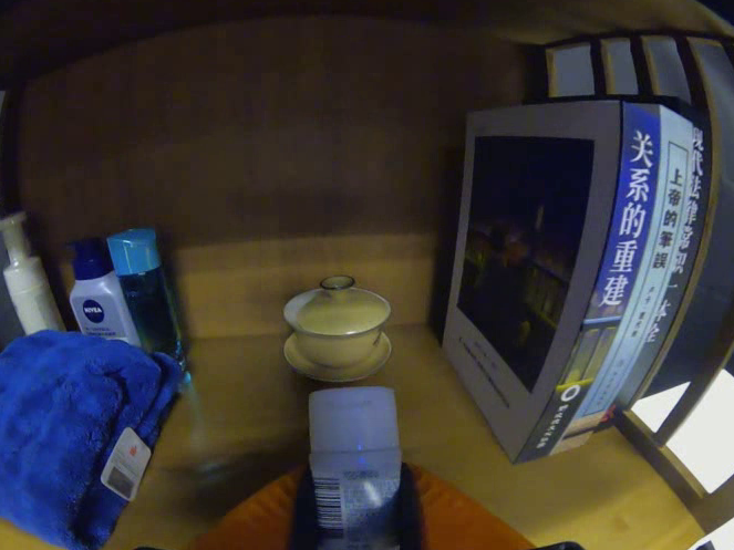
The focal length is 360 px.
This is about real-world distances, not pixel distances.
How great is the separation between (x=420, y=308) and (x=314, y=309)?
0.139 m

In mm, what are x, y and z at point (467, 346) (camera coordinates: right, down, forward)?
(81, 64, 277)

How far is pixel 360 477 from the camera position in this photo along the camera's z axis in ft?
0.343

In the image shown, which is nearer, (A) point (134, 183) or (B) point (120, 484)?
(B) point (120, 484)

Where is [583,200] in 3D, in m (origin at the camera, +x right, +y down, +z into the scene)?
(0.097, -0.042, 0.141)

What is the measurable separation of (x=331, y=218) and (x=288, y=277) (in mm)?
79

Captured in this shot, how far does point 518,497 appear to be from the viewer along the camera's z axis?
17.3 cm

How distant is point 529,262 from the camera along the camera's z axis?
0.616 ft

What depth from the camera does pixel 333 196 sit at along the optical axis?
0.329 metres

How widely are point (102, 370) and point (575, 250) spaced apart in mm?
293

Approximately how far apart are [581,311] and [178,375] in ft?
0.979

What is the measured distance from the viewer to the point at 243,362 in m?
0.327

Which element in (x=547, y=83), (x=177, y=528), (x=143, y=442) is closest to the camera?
(x=177, y=528)

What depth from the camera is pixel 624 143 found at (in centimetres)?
11.1

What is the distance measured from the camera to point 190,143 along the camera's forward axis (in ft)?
0.932

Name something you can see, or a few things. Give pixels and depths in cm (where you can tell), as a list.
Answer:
- folded blue towel (57, 434): 13.4 cm
- cream lidded teacup (338, 325): 27.6 cm
- white pump bottle (24, 279)
- wooden bench (616, 500): 15.3 cm
- teal bottle (147, 290): 27.3 cm
- white tube (355, 467): 10.7 cm

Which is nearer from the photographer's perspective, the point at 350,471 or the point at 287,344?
the point at 350,471

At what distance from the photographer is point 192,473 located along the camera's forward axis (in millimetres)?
193
